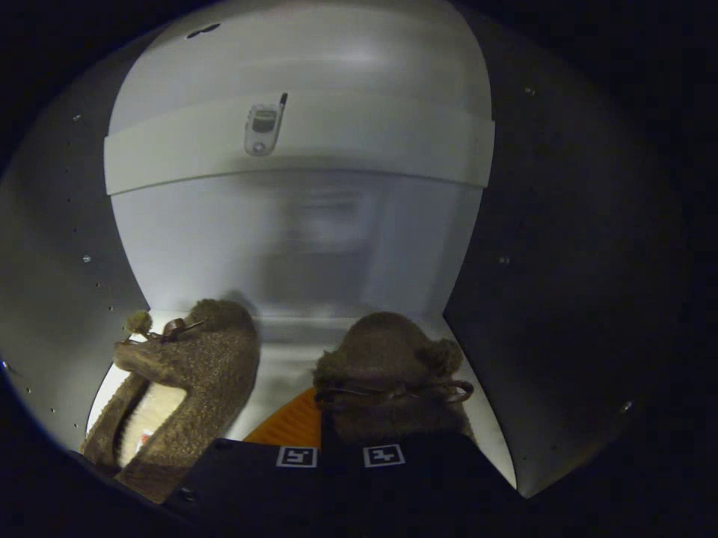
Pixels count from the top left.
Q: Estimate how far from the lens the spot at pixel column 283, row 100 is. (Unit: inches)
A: 4.8 in.
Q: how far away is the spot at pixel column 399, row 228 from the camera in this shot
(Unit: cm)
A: Around 19.2 cm.
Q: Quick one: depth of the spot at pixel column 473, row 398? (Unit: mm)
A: I'd say 161 mm.
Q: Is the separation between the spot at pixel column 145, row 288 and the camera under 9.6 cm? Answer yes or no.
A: No.
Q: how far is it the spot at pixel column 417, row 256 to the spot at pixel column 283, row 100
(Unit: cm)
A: Somewhere around 17.9 cm.
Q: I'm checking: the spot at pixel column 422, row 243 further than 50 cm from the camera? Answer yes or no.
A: No.
